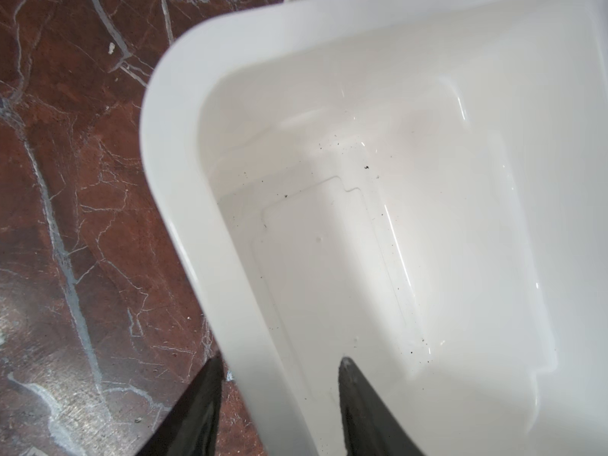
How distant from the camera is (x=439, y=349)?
299 mm

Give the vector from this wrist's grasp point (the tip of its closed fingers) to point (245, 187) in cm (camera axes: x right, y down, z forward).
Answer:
(-4.6, -8.6, 14.3)

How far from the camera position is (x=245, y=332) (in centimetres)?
6.8

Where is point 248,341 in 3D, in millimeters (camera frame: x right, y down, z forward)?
(-15, 29, 68)

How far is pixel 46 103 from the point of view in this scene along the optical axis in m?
0.17

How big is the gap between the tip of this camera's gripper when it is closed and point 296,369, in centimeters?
18.7

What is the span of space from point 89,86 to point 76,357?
0.651 feet

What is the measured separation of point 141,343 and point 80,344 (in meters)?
0.04

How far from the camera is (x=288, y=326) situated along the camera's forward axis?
0.26 meters

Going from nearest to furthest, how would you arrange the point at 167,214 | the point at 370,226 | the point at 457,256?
1. the point at 167,214
2. the point at 457,256
3. the point at 370,226

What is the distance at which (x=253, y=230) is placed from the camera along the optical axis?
241 mm

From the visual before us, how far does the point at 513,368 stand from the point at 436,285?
3.36 inches

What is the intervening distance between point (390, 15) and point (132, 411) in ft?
0.96

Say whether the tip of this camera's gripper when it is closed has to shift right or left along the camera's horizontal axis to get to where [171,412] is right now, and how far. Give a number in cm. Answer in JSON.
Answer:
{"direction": "left", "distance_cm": 2.5}

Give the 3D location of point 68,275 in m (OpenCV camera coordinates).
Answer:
(-0.181, 0.034, 0.179)

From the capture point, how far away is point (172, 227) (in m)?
0.06

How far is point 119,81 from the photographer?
19.3cm

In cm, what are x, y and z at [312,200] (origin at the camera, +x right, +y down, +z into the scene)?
(0.7, -2.7, 26.7)

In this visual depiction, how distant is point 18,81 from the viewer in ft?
0.54

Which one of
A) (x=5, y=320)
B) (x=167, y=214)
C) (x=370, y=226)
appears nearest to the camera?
(x=167, y=214)

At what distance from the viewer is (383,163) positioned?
11.57 inches

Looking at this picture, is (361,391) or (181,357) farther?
(181,357)

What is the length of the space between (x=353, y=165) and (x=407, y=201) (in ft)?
0.23

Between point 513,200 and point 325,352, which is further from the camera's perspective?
point 325,352

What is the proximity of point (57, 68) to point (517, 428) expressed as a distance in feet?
1.46

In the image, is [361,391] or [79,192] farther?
[79,192]

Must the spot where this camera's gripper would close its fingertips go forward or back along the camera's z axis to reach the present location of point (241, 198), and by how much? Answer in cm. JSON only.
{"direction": "forward", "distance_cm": 14.2}
